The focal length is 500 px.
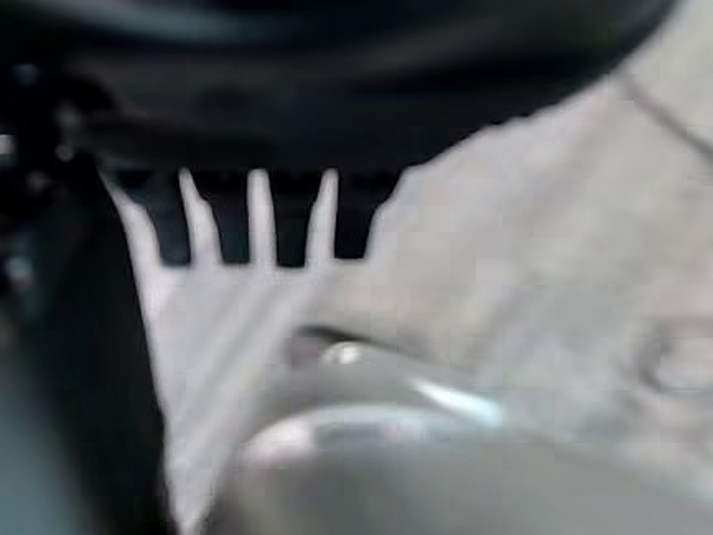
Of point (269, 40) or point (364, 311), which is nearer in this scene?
point (269, 40)

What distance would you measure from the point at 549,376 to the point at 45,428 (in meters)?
0.597

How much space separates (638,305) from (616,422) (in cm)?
13.3

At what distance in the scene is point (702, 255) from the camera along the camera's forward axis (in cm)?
59.8

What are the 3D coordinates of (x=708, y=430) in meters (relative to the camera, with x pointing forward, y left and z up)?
(0.600, -0.383, -0.180)

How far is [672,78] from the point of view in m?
0.598

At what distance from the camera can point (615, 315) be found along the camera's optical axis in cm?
59.7

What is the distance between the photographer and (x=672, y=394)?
23.65 inches

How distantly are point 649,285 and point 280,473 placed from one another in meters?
0.546

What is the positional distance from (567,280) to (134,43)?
23.80 inches

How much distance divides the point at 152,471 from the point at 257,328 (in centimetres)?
51.8

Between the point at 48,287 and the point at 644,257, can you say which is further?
the point at 644,257

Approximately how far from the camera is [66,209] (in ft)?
0.196

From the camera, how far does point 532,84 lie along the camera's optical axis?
2.49 inches

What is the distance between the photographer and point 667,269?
597mm

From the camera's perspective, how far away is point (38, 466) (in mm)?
65

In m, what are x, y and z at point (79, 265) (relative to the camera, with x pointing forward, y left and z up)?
(0.062, 0.037, 0.000)

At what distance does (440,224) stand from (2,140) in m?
0.559

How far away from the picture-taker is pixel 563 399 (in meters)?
0.595

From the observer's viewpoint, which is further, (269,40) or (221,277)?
(221,277)

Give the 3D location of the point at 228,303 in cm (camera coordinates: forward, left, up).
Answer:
(59.8, 15.9, -4.5)
